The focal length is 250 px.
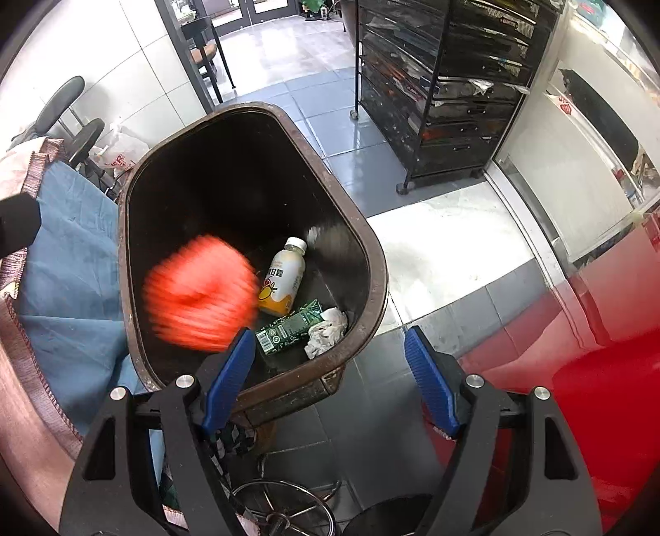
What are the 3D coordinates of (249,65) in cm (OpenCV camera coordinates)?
(-71.5, -174.9, 160.1)

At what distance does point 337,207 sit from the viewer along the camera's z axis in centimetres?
18.6

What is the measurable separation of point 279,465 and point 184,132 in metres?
0.774

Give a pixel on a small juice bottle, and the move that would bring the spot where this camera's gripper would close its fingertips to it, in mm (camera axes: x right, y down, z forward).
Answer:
(285, 276), offset (-80, -20, 297)

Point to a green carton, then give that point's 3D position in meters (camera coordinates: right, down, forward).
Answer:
(291, 327), at (-0.065, 0.098, 0.400)

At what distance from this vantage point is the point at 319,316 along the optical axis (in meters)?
0.406

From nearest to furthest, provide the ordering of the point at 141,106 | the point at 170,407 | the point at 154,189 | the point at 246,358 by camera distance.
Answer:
the point at 170,407
the point at 246,358
the point at 154,189
the point at 141,106

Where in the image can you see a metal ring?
(289,507)

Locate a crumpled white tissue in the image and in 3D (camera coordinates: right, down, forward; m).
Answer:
[325,332], at (-0.010, 0.105, 0.400)

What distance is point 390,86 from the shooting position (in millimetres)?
624

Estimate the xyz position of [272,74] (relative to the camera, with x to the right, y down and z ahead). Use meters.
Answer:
(-0.442, -1.454, 1.466)

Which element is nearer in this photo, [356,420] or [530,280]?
[356,420]

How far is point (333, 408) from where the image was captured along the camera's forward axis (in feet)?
1.946

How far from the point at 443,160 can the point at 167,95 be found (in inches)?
48.87

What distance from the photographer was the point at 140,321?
166 mm

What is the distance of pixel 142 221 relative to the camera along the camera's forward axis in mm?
225

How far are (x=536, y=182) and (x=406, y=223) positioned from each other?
528mm

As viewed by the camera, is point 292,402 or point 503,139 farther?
point 503,139

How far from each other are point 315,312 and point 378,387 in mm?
346

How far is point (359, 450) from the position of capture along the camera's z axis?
54.5 centimetres

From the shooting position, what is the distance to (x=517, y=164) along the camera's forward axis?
2.284 ft
